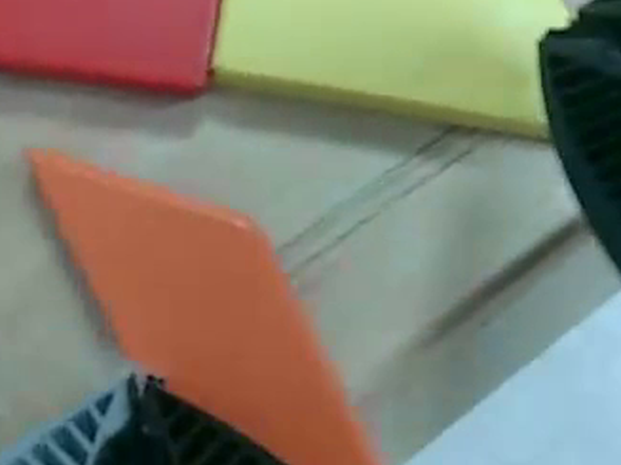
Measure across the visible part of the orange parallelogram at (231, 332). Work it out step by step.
Actual span: about 2.6 cm
Opposite edges: (151, 375), (298, 298)
Apparent span = sqrt((298 - 151)^2 + (375 - 298)^2) = 166 px
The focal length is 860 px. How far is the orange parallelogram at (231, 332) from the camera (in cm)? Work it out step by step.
Depth = focal length * actual span / apparent span = 860 * 2.6 / 166 = 13.5 cm
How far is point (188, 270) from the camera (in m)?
0.128
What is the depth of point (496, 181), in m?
0.135
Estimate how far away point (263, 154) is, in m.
0.134
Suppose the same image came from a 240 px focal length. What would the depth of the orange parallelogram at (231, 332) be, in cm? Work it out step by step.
Depth = focal length * actual span / apparent span = 240 * 2.6 / 166 = 3.8 cm
